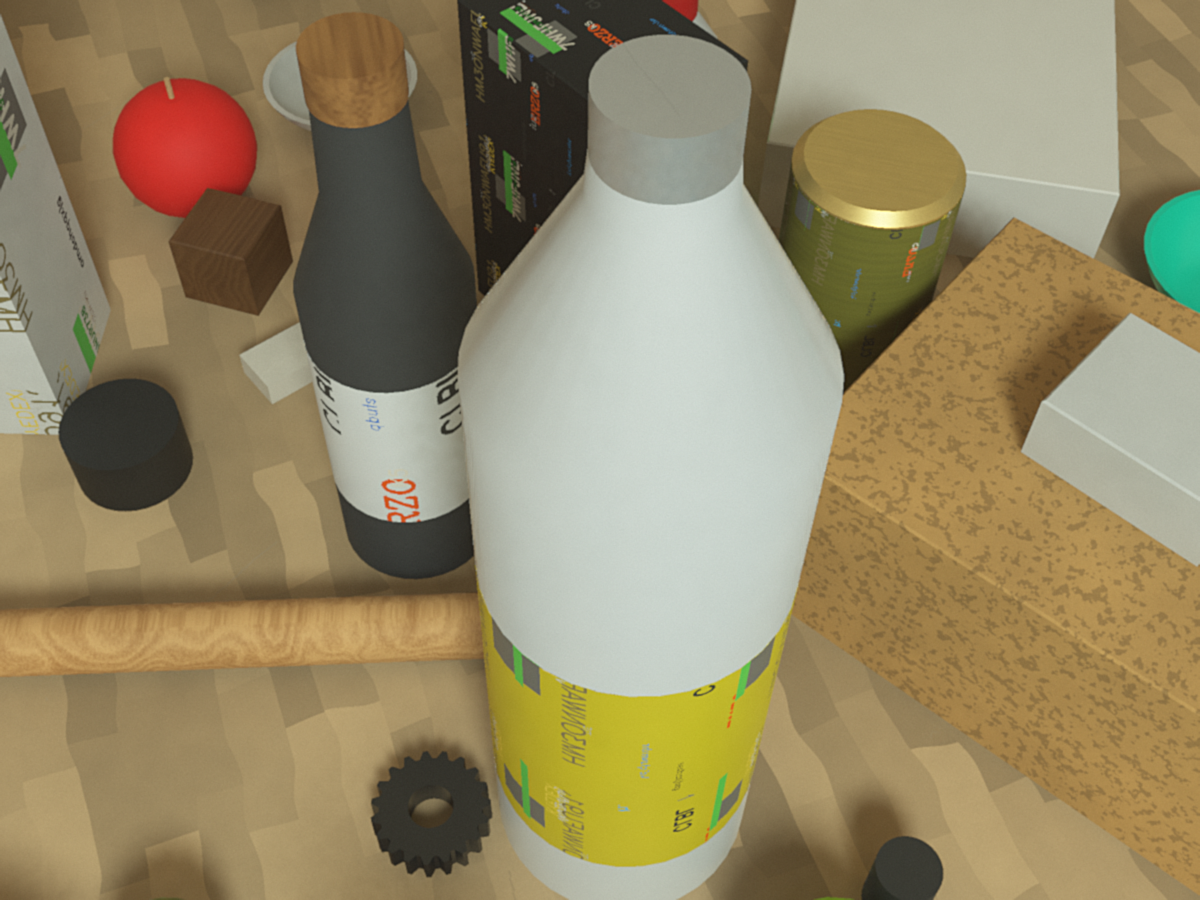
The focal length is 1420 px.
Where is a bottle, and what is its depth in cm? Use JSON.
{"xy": [642, 485], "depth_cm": 29.4}
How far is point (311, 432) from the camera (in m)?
0.605
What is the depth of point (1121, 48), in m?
0.776
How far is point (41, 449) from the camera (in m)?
0.597
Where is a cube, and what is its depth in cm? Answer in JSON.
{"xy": [232, 251], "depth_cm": 61.8}
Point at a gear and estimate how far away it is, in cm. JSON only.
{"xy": [443, 837], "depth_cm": 48.4}
